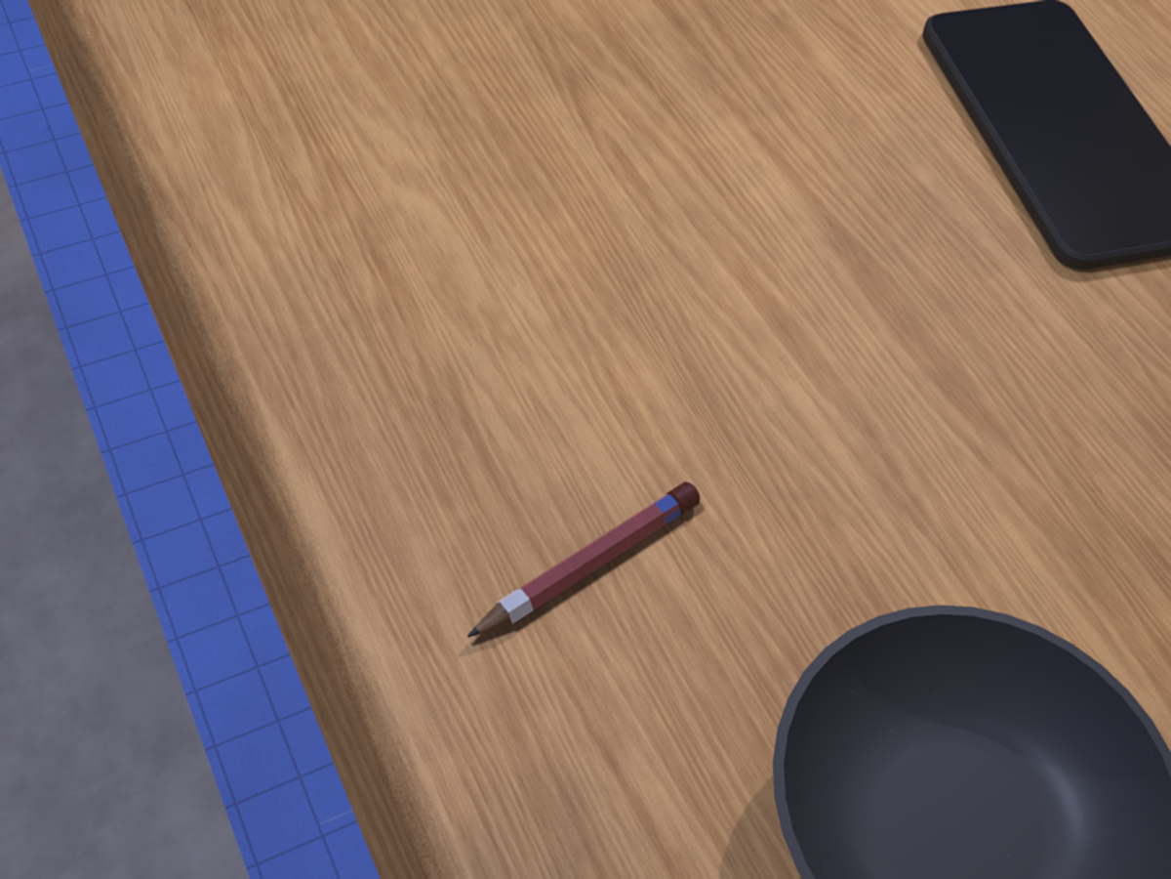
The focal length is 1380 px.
How much distance lies between pixel (991, 334) and the phone at (1061, 129), point to point, in centimeters? 11.1
What is the distance between the pencil at (589, 558) and pixel (896, 691), measured point to point, in centimeters? 10.0
the depth at pixel (896, 691), in centimeters? 40.6
